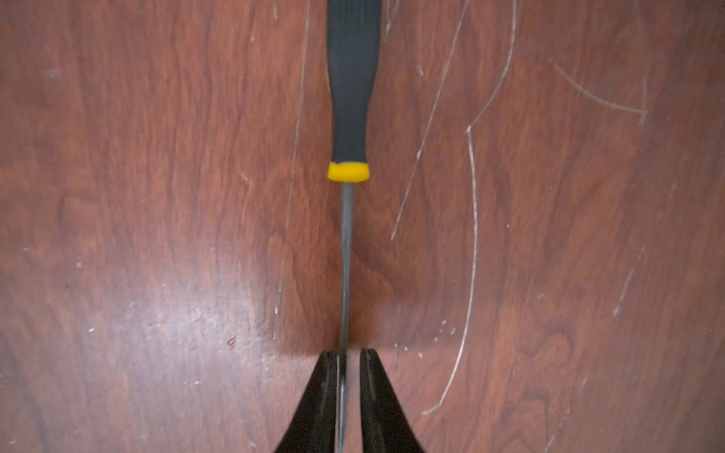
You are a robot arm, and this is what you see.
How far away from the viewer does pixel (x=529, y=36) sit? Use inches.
Approx. 3.2 in.
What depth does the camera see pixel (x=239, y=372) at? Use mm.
Approx. 98 mm.
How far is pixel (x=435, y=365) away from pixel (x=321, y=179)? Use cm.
Approx. 8.7 cm.
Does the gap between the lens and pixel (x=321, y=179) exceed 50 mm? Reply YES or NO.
YES.
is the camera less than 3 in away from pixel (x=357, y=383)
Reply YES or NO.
NO.
